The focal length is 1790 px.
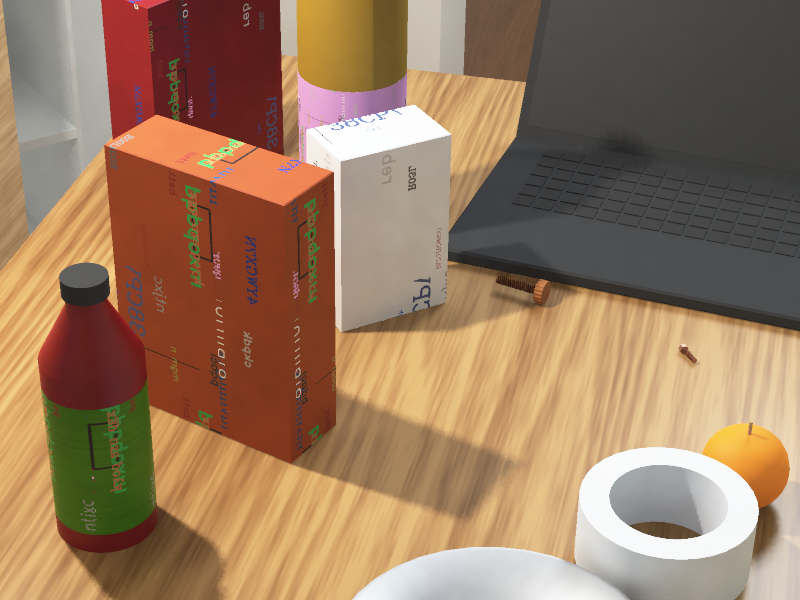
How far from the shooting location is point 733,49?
5.240 feet

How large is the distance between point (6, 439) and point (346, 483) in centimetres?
24.7

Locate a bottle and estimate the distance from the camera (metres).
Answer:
(97, 419), 1.111 metres

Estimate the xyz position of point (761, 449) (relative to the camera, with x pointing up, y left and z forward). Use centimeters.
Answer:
(-9.9, -24.0, 118.5)

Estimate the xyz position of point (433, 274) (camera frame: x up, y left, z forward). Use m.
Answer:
(0.020, -0.026, 1.410)

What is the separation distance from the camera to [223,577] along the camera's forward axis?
1149 millimetres

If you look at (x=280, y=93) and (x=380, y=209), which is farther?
(x=280, y=93)

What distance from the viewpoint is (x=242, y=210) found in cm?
116.3

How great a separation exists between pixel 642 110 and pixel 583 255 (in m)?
0.213

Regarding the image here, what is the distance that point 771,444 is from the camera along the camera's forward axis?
1.191 meters

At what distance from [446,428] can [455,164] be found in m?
0.406

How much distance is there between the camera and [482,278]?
4.803 ft

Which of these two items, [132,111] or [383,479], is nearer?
[383,479]

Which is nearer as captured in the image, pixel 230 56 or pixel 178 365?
pixel 178 365

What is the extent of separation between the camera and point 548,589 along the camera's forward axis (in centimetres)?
112.5

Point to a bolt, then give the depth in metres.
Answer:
(536, 290), 1.422 metres

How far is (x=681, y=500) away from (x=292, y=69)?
771 millimetres

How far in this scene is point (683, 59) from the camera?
1611mm

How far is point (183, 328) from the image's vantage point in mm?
1248
